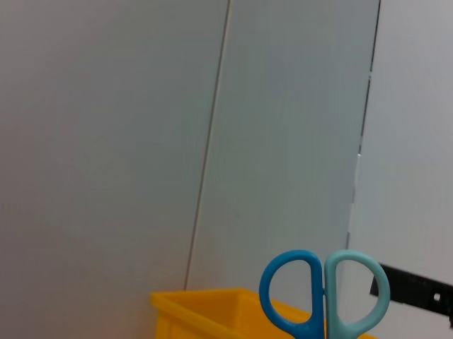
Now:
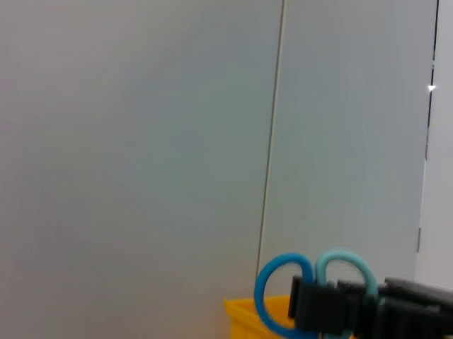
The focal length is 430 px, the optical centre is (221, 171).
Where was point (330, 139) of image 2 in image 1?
[269, 141]
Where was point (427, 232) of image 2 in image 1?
[355, 237]
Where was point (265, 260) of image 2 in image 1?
[198, 254]
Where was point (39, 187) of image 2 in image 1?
out of view
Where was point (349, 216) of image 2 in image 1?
[282, 217]
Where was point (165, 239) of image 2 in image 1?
[95, 228]
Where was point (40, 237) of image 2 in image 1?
out of view
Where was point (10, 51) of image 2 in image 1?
out of view
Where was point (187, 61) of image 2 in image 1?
[129, 50]
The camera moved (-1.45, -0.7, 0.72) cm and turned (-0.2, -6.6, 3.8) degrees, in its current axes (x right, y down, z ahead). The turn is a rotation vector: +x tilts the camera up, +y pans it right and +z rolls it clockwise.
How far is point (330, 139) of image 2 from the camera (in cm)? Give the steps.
Match in image 1: (269, 141)
Lens distortion: small
Corrected for the turn = (269, 141) rotated by (0.2, 6.6, -3.8) degrees = (318, 134)
Parallax in x = 318 - 330 = -12 px
Pixels from centre = 318 - 221 = 97 px
Depth = (focal length * move right - pixels from centre * move ahead) / parallax = (430 * (-1.45) - 97 * 0.72) / (-12) = (-623.5 - 69.84) / (-12) = -693.34 / (-12) = 57.8 cm
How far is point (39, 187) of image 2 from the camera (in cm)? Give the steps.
Match in image 1: out of view, so can't triangulate
Depth ≈ 34.5 cm
